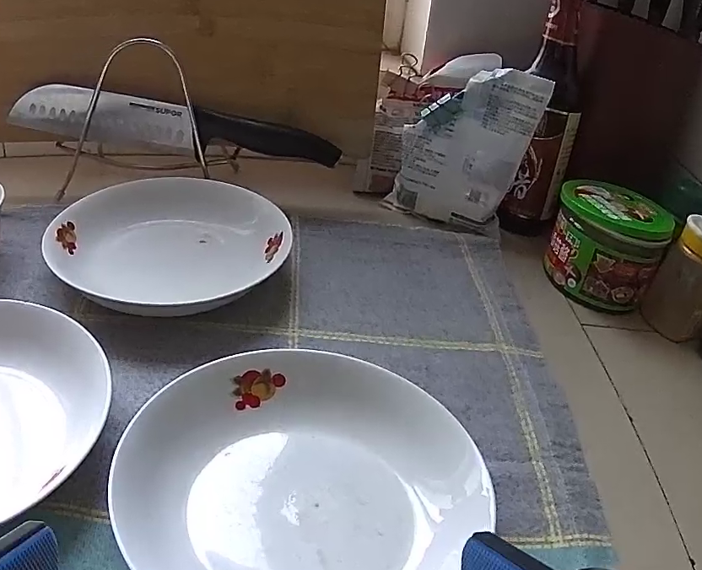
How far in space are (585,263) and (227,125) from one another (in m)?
0.312

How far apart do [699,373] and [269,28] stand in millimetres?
454

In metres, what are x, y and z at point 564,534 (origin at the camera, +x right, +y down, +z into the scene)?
(0.119, 0.128, 0.307)

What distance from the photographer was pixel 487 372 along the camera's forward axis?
408mm

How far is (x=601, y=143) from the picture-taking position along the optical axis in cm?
54.8

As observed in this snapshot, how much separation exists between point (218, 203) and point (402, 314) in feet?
0.579

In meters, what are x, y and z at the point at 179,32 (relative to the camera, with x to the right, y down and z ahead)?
(-0.139, -0.223, 0.501)

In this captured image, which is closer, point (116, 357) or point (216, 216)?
point (116, 357)

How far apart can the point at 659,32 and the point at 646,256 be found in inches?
8.16

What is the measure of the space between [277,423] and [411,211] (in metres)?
0.302

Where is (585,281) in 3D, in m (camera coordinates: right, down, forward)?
(0.191, -0.008, 0.491)

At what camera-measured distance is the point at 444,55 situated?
0.603 meters

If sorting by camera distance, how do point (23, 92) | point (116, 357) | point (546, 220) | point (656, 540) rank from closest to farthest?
point (656, 540), point (116, 357), point (23, 92), point (546, 220)

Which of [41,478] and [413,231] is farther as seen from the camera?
[413,231]

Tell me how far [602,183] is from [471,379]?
0.847 ft

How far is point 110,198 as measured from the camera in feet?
1.575

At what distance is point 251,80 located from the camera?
1.708ft

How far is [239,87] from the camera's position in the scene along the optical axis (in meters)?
0.520

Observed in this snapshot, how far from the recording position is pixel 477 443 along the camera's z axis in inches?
13.99

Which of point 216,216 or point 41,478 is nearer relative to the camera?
point 41,478

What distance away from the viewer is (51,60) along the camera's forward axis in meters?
0.491

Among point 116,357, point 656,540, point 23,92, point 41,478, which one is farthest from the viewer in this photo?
point 23,92

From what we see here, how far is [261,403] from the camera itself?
337 millimetres
